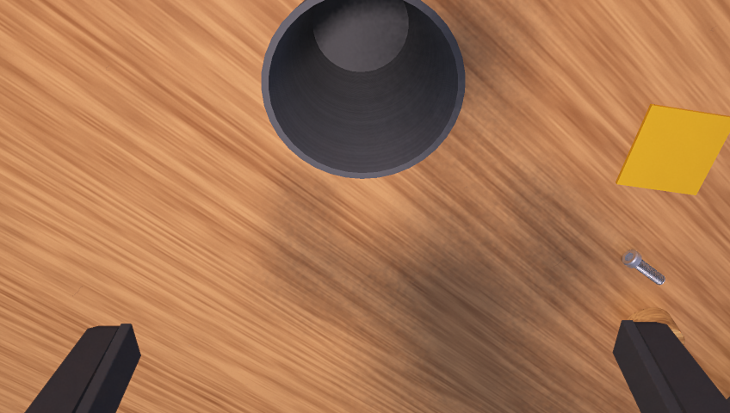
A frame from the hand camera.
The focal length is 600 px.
**nearer the camera? the cup near (362,84) or pixel (146,174)**
the cup near (362,84)

**Guess how far the tile near (674,150) is from the lens. (in inches)**
14.7 inches

**The bolt near (642,267) — depth in inches?**
16.3 inches

**Quick one: depth of pixel (586,200) in inches?**
15.6 inches

**Can you tell how far pixel (163,194) is from the camera in inches?**
15.3 inches

**Is pixel (489,221) set back farther from the camera than pixel (276,410)? True or false?**
false

